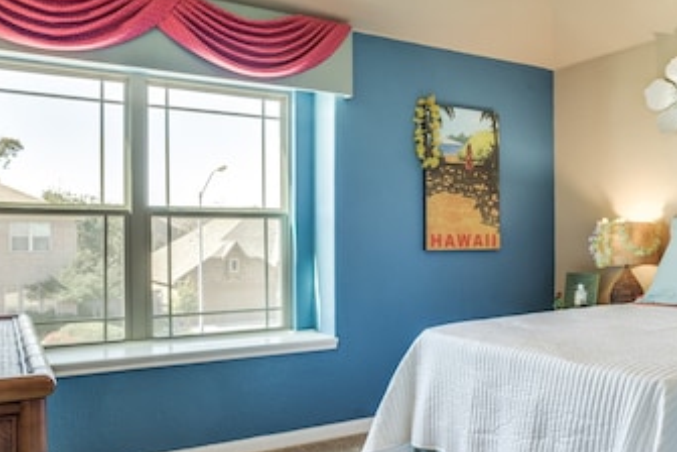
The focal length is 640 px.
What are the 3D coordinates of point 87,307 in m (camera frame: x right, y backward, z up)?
(-1.23, -3.41, -0.41)

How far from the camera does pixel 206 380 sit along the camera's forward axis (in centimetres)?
334

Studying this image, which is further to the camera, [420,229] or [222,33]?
[420,229]

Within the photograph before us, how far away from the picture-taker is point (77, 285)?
339 cm

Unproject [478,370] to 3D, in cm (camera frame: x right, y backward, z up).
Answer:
(51, -226, -52)

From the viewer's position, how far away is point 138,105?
11.4 feet

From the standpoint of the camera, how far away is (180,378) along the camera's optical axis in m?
3.28

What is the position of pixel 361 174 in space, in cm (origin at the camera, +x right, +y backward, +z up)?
(15, -374, 29)

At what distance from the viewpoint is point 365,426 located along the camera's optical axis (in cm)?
371

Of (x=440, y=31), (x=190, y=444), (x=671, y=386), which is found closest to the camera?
(x=671, y=386)

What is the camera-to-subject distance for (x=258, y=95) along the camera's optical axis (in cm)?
382

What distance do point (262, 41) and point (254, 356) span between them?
1.62 meters

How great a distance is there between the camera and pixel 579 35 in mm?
4029

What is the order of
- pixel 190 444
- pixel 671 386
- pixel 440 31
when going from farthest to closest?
pixel 440 31 > pixel 190 444 > pixel 671 386

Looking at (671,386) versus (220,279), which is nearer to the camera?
(671,386)

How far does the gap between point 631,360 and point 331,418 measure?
2.13 m

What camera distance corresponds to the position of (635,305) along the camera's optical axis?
10.1 ft

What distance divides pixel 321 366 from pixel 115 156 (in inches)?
60.2

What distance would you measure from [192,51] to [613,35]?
2.48 metres

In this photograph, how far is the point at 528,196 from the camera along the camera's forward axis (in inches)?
170

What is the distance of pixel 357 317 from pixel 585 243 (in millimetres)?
1642

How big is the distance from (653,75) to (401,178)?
64.0 inches

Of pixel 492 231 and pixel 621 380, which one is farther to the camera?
pixel 492 231
